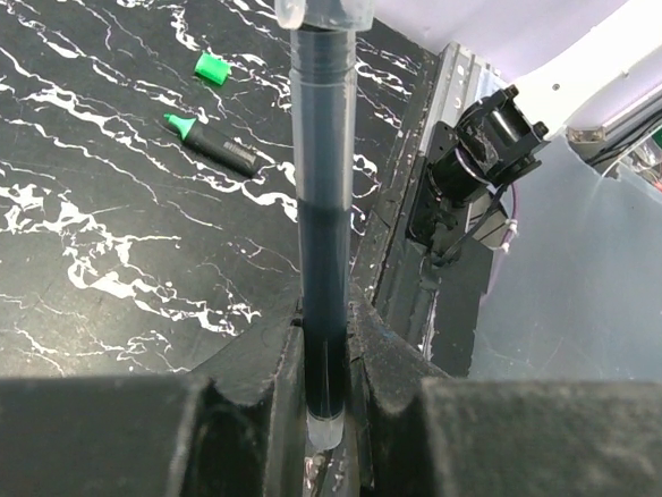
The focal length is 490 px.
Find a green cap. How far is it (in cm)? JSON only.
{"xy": [212, 67], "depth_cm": 51.2}
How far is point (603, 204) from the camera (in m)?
0.751
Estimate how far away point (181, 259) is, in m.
0.415
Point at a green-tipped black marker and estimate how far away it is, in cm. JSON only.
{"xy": [218, 148], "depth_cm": 46.8}
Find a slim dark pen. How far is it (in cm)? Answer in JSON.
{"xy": [323, 179], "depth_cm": 8.7}
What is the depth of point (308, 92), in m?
0.080
